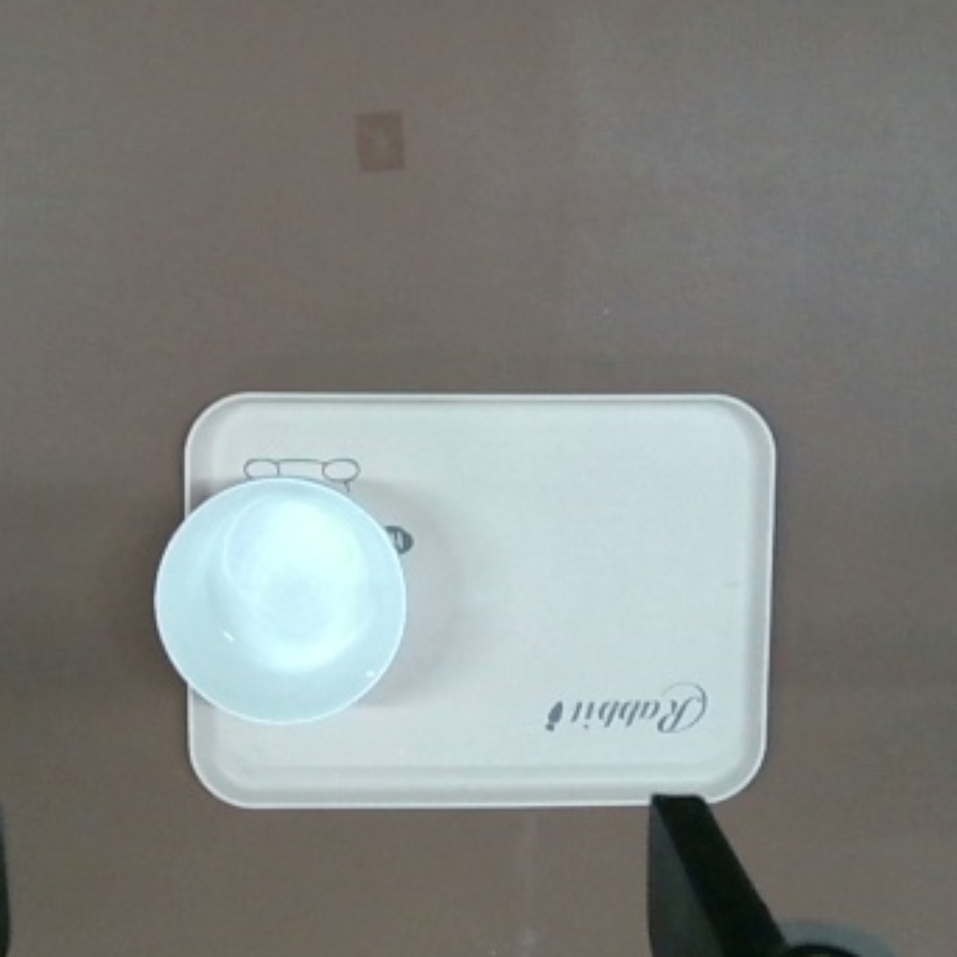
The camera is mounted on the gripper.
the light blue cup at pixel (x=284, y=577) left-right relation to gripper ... Left.
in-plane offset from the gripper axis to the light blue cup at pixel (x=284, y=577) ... Left 5.0 cm, down 5.8 cm.
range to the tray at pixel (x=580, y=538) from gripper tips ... 42.1 cm.
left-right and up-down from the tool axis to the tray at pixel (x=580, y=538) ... Right 10.4 cm, down 4.1 cm.
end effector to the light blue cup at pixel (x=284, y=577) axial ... 38.6 cm.
